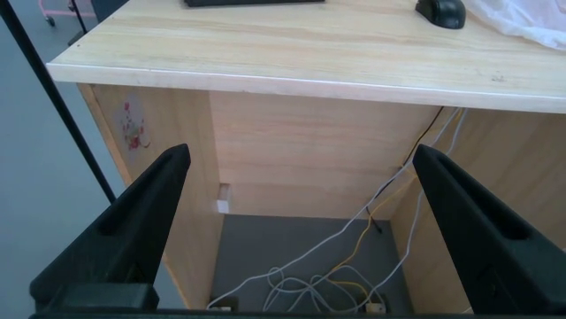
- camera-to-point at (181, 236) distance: 660 mm
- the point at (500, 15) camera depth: 414 mm
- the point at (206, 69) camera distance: 303 mm
